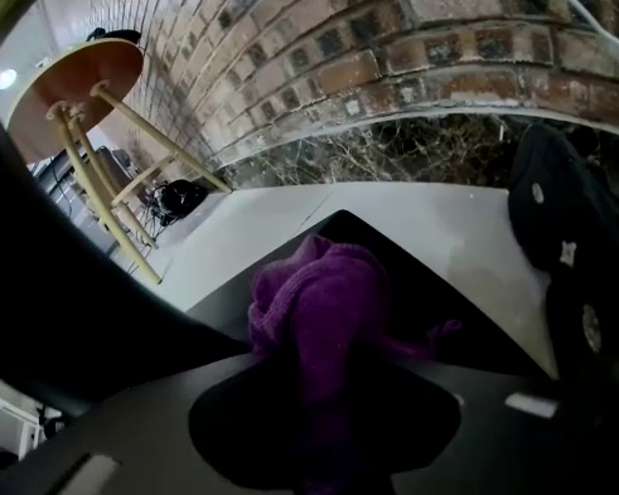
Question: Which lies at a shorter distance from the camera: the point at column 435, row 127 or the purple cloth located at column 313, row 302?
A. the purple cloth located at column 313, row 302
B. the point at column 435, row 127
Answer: A. the purple cloth located at column 313, row 302

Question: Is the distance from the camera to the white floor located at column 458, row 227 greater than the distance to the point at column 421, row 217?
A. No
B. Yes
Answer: A. No

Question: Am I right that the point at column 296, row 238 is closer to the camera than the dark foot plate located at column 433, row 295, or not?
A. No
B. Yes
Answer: A. No

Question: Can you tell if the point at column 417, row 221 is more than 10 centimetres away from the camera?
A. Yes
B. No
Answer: A. Yes

